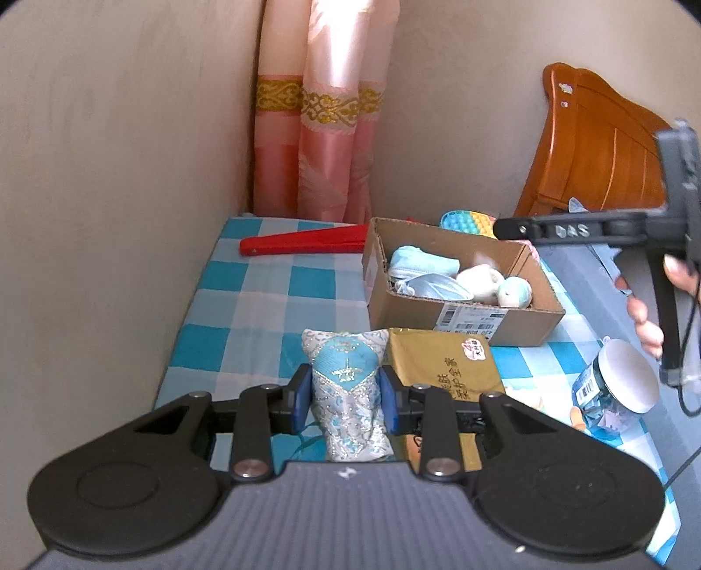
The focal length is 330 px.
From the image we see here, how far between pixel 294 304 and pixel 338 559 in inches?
13.05

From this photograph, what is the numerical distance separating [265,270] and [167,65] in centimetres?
26.8

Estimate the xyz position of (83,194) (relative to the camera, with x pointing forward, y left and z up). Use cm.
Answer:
(13.1, 14.6, 5.6)

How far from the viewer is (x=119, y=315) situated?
190 mm

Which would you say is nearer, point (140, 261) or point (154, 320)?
point (140, 261)

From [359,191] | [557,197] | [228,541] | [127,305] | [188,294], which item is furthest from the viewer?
[557,197]

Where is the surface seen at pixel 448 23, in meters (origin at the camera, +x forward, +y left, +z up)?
(0.756, -0.339, 0.898)

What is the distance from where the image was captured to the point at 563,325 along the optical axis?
15.75 inches

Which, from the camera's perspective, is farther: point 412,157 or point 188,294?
point 412,157

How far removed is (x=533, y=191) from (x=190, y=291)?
1148 mm

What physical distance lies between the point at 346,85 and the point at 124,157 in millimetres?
367

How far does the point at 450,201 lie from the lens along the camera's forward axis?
1.21 m

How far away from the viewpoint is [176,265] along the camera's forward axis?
0.969 feet

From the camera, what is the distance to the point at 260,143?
21.27 inches

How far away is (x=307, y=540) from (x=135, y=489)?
36 mm

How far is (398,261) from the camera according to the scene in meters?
0.39

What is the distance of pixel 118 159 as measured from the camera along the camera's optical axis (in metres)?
0.16

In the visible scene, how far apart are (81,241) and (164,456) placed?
0.490 feet

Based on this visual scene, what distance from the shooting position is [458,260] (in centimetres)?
42.3

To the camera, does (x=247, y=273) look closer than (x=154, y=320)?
No

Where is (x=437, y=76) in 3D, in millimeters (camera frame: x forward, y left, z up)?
(891, -308, 737)

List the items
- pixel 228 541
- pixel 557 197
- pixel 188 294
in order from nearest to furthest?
pixel 228 541, pixel 188 294, pixel 557 197

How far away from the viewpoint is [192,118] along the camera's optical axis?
0.27 m
